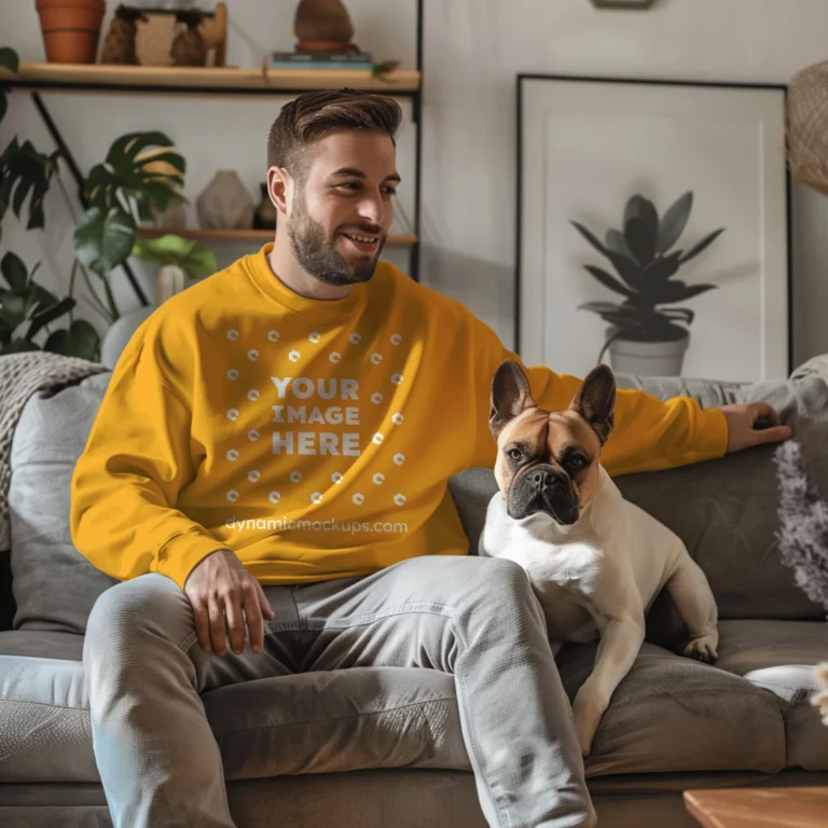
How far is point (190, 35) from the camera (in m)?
3.502
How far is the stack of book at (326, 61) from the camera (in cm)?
345.5
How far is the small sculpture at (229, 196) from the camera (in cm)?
351.4
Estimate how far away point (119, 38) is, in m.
3.516
